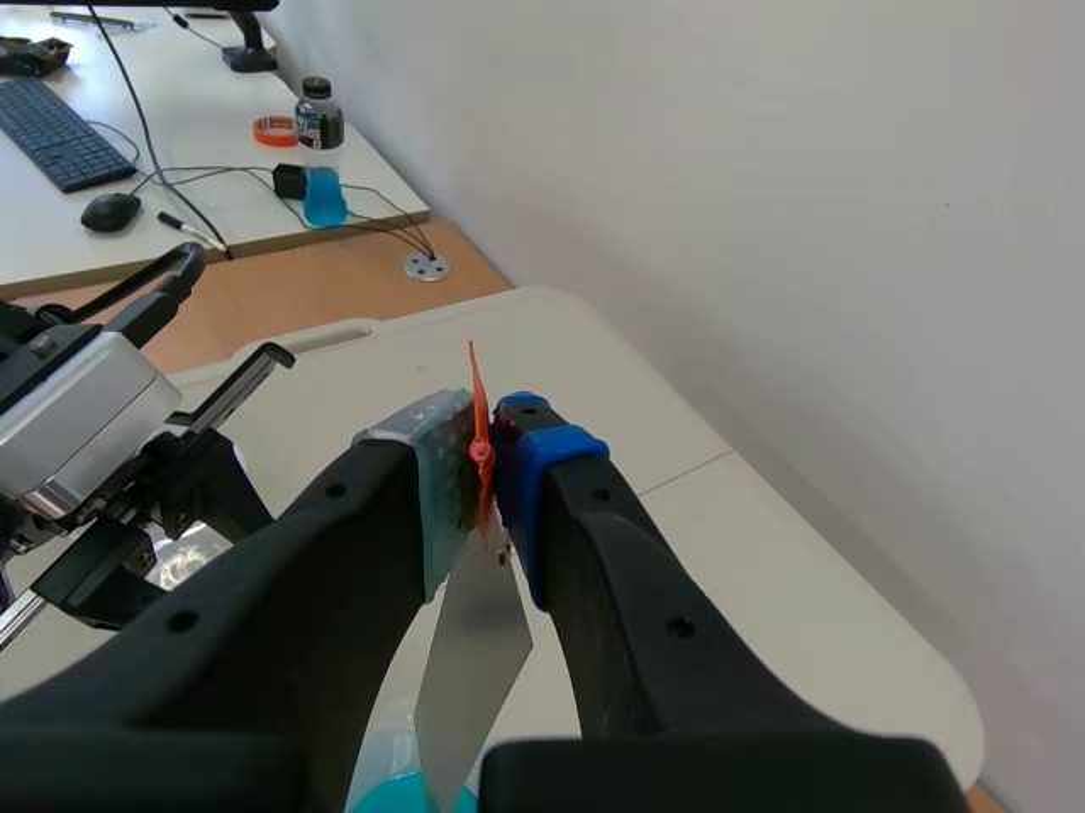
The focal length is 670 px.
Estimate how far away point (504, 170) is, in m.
0.979
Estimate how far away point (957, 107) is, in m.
0.483
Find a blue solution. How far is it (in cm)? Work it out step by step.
Position in the image: (326, 204)
Opposite edges: (325, 168), (325, 226)
Span in pixels = 226 - 168 = 58 px
Real span ≈ 8.9 cm
Distance = focal length · real span / span in pixels = 670 · 8.9 / 58 = 102.8 cm
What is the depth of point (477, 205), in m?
1.075
